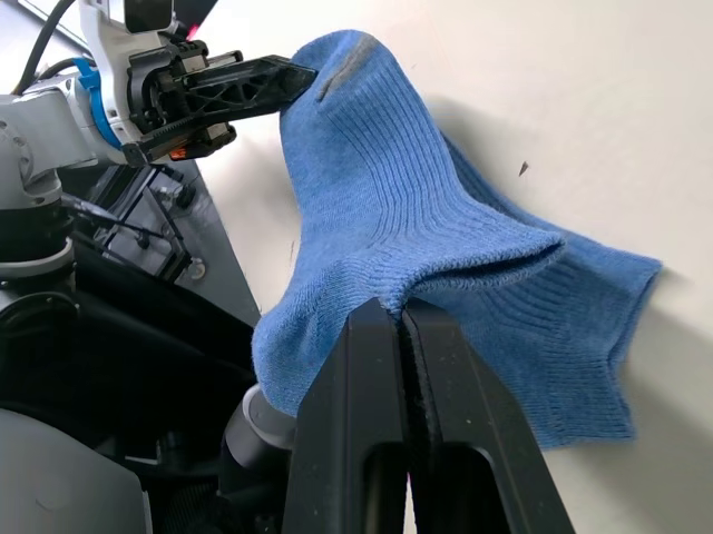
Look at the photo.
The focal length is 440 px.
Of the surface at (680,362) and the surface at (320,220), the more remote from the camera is the surface at (320,220).
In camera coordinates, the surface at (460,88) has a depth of twenty-five centimetres.
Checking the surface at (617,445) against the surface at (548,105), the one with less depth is the surface at (617,445).
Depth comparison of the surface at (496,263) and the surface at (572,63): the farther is the surface at (572,63).
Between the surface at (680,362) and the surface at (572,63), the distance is fifteen centimetres.
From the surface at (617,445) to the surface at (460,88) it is twenty centimetres.
